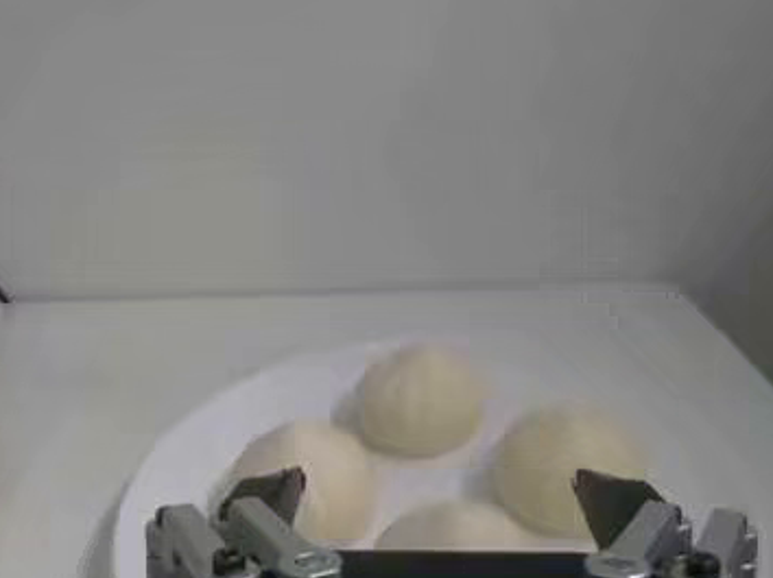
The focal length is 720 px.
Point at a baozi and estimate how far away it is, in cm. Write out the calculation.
Pixel: (420, 395)
Edge pixels: (389, 354), (444, 453)
Apparent size = sqrt((444 - 389)^2 + (453 - 354)^2) = 113 px
Actual size: about 7.0 cm
Distance from the camera = focal length * actual size / apparent size = 720 * 7.0 / 113 = 44.6 cm
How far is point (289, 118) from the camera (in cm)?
60.8
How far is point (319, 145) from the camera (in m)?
0.619
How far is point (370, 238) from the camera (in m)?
0.659
